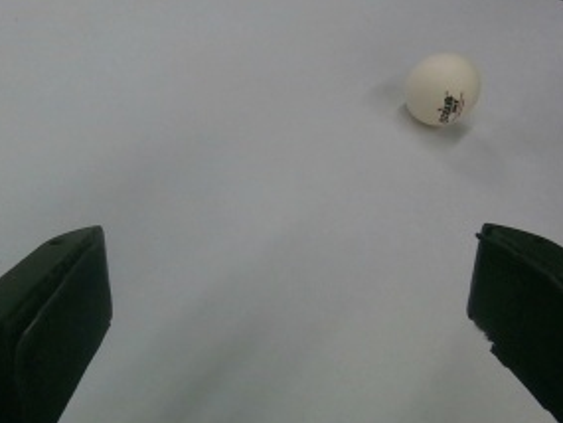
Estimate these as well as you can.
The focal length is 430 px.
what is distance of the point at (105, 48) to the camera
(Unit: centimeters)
Roughly 25.9 centimeters.
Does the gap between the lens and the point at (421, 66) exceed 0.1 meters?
Yes.
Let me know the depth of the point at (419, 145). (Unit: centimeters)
Roughly 25.2 centimeters.
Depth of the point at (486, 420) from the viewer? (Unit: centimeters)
Roughly 16.3 centimeters.
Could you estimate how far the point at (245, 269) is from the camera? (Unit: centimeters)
Roughly 18.3 centimeters.
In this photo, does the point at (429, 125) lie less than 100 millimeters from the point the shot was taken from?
No.
